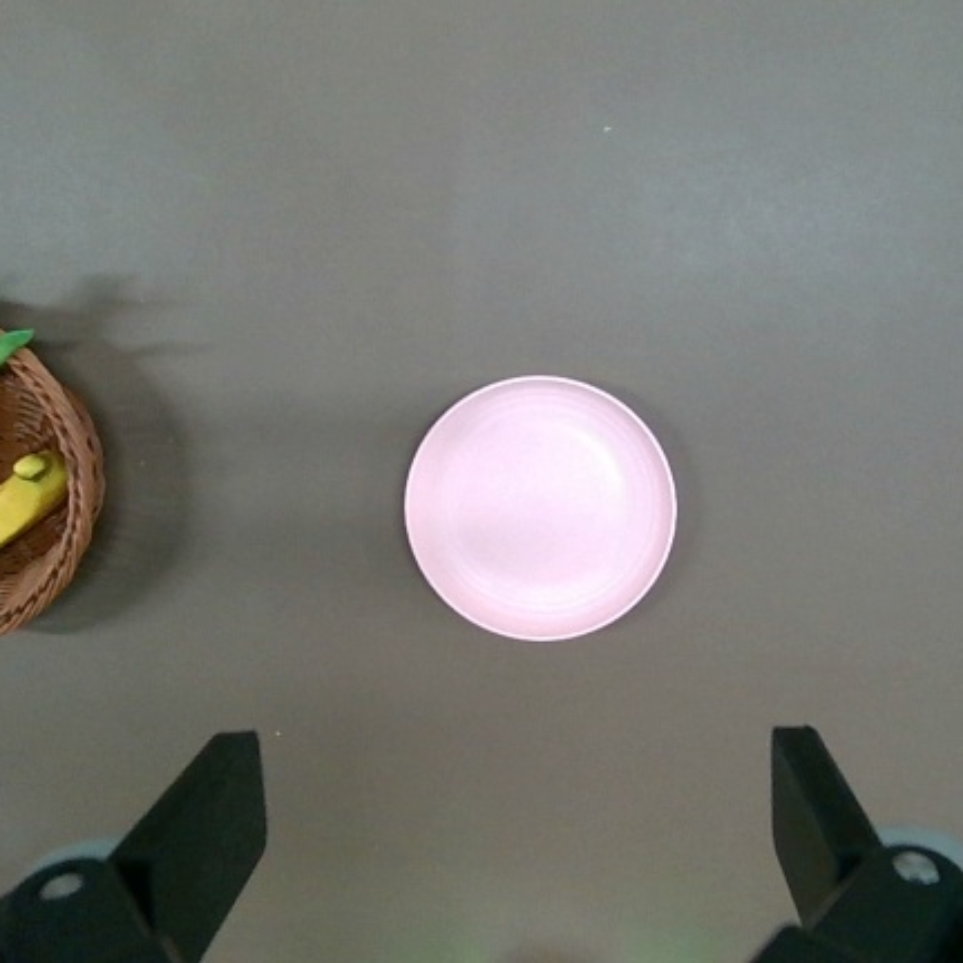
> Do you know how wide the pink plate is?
19.7 centimeters
